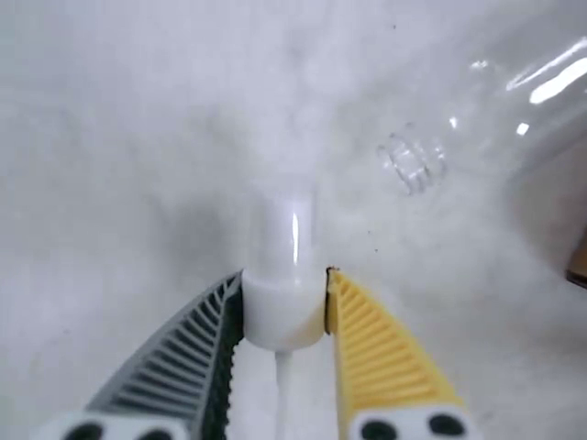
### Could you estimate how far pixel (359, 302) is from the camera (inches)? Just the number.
4.5

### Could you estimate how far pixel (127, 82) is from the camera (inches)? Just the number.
5.7

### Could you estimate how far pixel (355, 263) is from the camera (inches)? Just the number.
6.0

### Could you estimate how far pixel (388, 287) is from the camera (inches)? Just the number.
6.1

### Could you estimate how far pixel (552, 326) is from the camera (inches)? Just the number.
6.3

